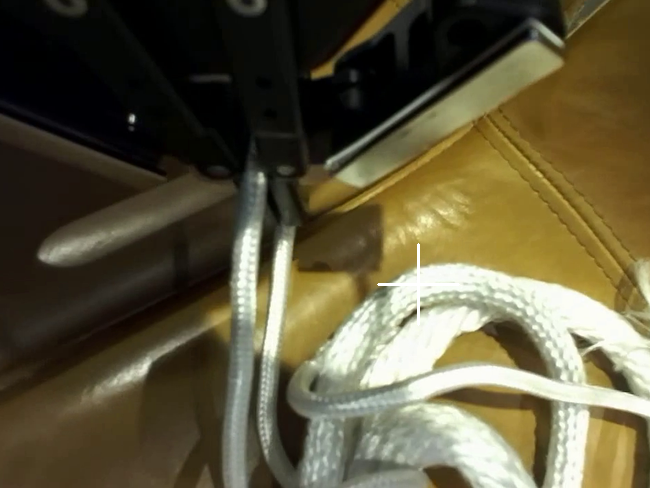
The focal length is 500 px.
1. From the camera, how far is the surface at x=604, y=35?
7.1 inches or so.
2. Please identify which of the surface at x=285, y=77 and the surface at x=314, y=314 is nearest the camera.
That's the surface at x=285, y=77.
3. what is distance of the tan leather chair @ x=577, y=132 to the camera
It's 7.8 inches away.
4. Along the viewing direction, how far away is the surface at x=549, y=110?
Approximately 8.0 inches.
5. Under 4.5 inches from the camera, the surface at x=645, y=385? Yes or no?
No
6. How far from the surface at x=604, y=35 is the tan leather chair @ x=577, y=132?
Somewhere around 1.5 inches.
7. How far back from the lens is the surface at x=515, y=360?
7.6 inches from the camera.
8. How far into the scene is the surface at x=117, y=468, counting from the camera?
Approximately 7.0 inches.
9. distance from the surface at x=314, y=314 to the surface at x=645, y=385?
Looks like 5.2 inches.
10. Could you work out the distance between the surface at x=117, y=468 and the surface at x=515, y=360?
5.9 inches
